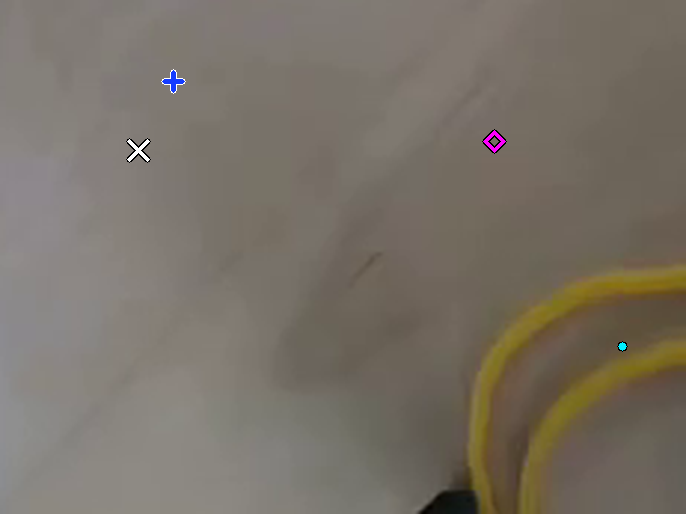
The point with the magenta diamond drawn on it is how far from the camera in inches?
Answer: 3.6 in
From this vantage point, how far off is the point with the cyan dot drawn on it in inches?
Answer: 3.6 in
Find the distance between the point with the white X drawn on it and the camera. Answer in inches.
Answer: 3.9 in
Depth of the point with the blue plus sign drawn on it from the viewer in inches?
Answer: 3.8 in
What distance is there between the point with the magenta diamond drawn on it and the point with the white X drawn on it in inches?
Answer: 1.4 in
